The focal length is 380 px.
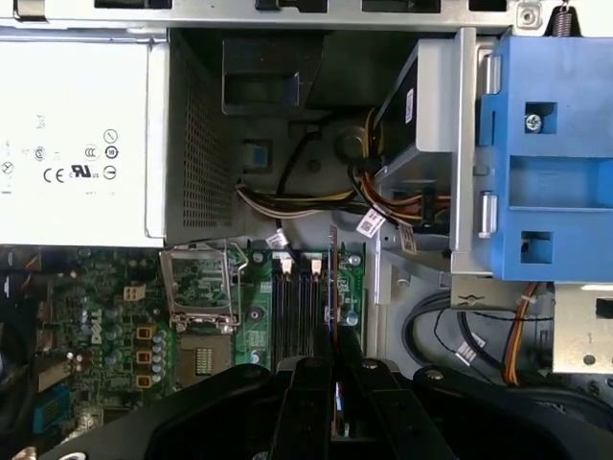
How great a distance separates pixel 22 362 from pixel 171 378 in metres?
0.097

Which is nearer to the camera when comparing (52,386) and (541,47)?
(541,47)

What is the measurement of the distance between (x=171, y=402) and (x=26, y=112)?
12.3 centimetres

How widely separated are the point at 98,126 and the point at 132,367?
0.213m

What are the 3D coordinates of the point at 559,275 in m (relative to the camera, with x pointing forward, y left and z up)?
(0.127, -0.086, -0.014)

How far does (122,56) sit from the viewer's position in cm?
14.0

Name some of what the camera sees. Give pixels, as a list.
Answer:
- ram (334, 282)

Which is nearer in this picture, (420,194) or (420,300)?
(420,194)

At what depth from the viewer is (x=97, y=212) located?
0.464 ft

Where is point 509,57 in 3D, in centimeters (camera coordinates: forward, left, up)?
(12.6, -6.8, 6.0)

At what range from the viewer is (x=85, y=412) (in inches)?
11.42

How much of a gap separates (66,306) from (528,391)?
1.117 ft

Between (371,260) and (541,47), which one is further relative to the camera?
(371,260)

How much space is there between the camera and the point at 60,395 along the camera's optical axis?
283 millimetres

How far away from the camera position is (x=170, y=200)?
0.477 ft

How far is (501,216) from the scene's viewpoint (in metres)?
0.129

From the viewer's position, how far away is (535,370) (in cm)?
28.6

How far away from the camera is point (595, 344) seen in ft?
0.446
